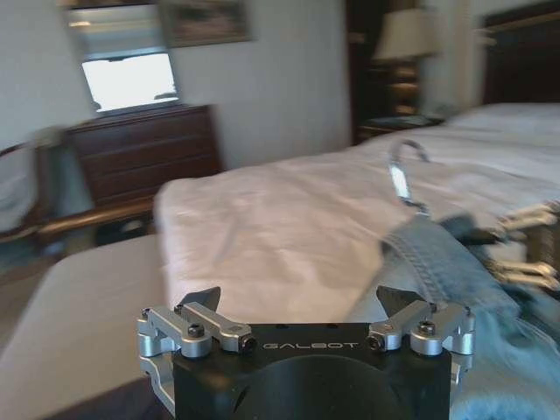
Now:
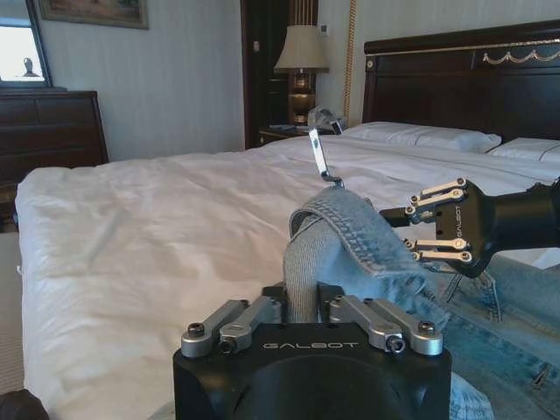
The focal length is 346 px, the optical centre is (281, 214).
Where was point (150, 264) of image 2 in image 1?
[262, 270]
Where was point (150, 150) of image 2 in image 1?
[259, 153]
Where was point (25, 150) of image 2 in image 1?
[160, 162]
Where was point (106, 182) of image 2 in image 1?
[224, 191]
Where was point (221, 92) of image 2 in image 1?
[323, 90]
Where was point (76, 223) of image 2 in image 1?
[202, 230]
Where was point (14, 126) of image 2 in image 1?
[152, 142]
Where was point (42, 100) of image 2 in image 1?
[171, 117]
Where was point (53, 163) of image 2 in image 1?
[181, 170]
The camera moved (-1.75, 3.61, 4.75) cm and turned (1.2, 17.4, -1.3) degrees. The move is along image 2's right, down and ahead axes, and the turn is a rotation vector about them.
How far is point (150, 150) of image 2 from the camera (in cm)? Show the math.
Match in image 1: (259, 153)
Lens distortion: small
Corrected for the turn = (259, 153) rotated by (-1.2, -17.4, 1.3) degrees = (150, 155)
Shift in y = 155 - 150 = 5 px, too small to triangulate
Depth ≈ 333.5 cm
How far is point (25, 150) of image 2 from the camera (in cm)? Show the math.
Match in image 1: (160, 162)
Lens distortion: small
Corrected for the turn = (160, 162) rotated by (-1.2, -17.4, 1.3) degrees = (26, 156)
Shift in y = 156 - 150 = 6 px, too small to triangulate
Depth ≈ 237.4 cm
